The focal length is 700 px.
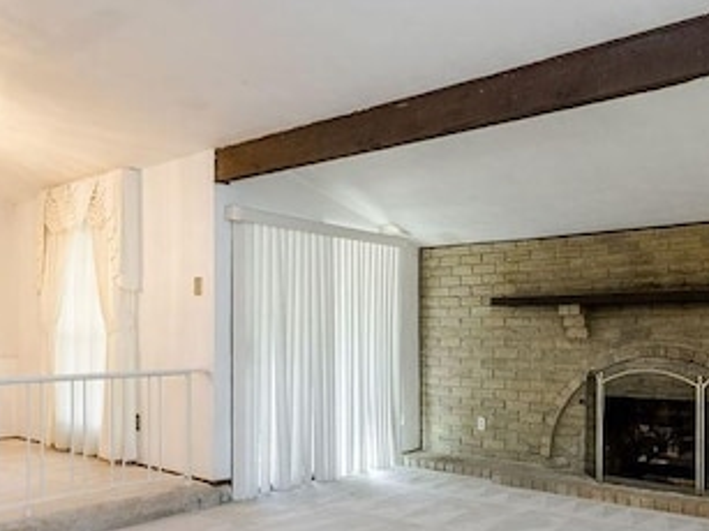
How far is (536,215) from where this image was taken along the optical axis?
17.6 ft

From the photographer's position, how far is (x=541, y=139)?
4.30 m

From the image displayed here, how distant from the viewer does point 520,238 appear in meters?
5.87

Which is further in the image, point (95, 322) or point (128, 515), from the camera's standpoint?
point (95, 322)

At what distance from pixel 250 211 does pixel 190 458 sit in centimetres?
180

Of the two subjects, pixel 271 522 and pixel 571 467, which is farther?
pixel 571 467

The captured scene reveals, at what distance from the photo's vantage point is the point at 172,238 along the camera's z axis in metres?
5.20

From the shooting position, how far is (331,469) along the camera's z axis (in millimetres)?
5455

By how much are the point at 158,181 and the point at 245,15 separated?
2.33m

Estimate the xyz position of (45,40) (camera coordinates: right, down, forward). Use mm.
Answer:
(-1570, -1121, 3704)

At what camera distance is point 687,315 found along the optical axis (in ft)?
16.5

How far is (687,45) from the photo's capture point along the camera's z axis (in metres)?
2.94

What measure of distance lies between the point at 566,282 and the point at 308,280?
2045 millimetres

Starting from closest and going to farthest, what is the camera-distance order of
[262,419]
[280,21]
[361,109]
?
1. [280,21]
2. [361,109]
3. [262,419]

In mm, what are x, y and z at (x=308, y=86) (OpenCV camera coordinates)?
(-249, -936, 3882)

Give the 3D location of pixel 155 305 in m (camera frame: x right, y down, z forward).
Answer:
(-1.50, 0.32, 5.27)

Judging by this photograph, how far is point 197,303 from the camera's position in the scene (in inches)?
195

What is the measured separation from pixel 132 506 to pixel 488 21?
11.1ft

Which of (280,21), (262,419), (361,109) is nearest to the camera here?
(280,21)

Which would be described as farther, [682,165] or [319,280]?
[319,280]

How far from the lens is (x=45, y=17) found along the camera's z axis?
3.48 m

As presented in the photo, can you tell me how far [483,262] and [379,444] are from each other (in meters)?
1.81

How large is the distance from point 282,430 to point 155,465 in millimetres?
973
